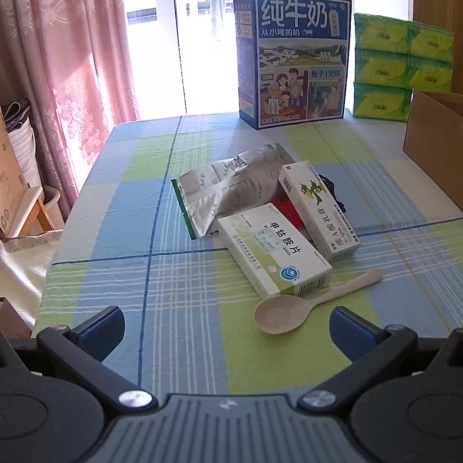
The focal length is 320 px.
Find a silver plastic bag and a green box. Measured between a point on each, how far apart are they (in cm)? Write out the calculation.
Silver plastic bag: at (214, 191), depth ≈ 36.9 cm
Green box: at (375, 67), depth ≈ 57.9 cm
Difference in the image plane ≈ 47.3 cm
Depth difference = 57.9 - 36.9 = 21.0 cm
Total distance = sqrt(difference in the image plane^2 + depth difference^2) = sqrt(47.3^2 + 21.0^2) = 51.8 cm
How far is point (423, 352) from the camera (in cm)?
7.7
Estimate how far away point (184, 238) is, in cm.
37.1
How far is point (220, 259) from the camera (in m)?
0.342
